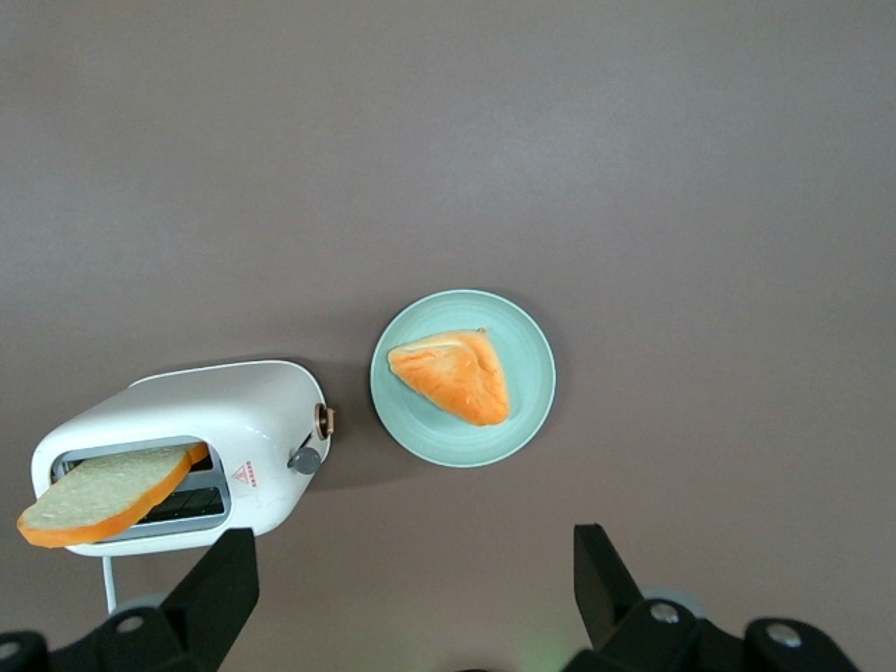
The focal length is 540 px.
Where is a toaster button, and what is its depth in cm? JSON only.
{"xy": [304, 457], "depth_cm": 46.9}
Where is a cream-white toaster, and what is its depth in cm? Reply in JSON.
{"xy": [184, 406], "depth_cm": 46.4}
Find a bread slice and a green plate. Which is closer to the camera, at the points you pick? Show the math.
Bread slice: at (105, 496), depth ≈ 41.5 cm
Green plate: at (532, 380), depth ≈ 59.6 cm
Depths: 41.5 < 59.6
Answer: bread slice
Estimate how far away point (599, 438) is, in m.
0.621
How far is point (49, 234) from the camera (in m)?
0.576
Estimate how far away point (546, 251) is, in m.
0.578
